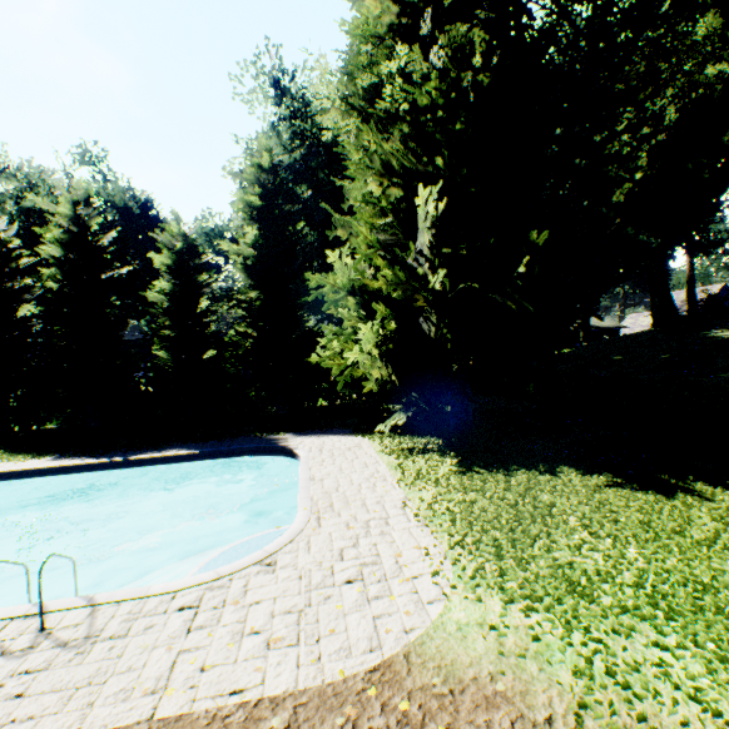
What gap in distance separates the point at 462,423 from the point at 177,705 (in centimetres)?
1331

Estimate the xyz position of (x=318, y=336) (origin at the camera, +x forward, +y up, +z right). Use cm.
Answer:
(2535, 181, -283)

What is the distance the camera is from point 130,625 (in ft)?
19.5

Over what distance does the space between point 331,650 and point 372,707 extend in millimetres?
962

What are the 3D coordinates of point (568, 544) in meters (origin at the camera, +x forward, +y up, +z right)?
(7.14, -3.19, 3.64)

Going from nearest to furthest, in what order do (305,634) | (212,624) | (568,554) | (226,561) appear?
(305,634), (212,624), (568,554), (226,561)

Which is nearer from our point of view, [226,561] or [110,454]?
[226,561]

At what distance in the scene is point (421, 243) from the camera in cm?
1292

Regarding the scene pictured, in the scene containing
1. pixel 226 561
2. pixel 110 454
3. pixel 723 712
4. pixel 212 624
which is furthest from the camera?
pixel 110 454

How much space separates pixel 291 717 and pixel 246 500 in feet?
42.1

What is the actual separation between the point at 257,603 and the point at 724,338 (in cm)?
3379

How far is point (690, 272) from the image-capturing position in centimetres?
3298

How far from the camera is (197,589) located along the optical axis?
22.0 feet

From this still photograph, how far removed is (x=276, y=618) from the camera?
5835 mm

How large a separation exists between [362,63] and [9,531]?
22.8 meters

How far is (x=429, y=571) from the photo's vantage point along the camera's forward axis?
669 cm

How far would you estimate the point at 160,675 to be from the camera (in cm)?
496

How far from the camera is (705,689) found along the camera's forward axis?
4.11m

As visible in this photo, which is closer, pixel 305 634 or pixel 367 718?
pixel 367 718

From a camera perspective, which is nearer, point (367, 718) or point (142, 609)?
point (367, 718)

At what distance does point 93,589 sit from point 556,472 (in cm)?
1278

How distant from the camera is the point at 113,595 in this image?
6641 mm

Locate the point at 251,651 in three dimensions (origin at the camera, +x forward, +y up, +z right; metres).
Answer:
(5.22, -3.61, -1.41)
